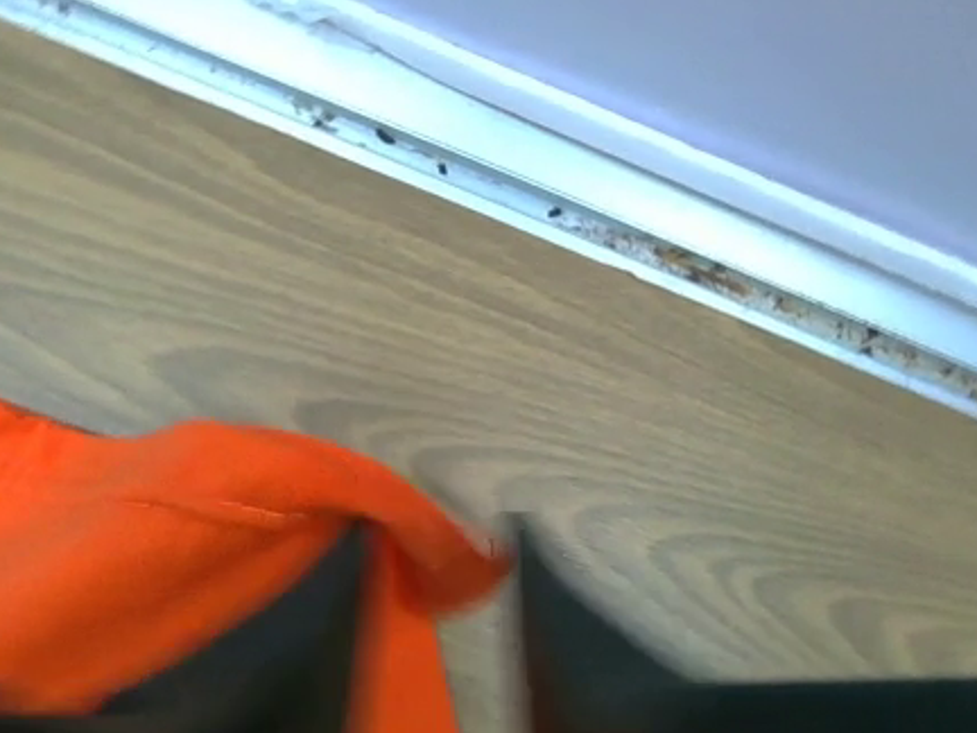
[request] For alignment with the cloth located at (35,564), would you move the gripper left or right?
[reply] left
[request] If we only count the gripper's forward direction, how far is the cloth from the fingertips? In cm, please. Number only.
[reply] 2
